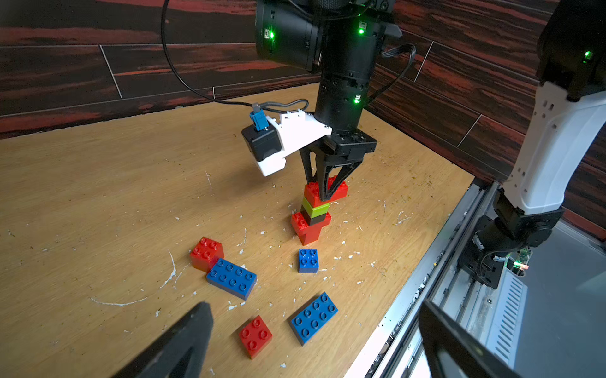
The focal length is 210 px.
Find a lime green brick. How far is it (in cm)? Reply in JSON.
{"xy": [314, 211], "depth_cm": 32.4}
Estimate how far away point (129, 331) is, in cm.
26.0
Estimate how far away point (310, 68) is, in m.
0.22
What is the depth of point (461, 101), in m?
0.66
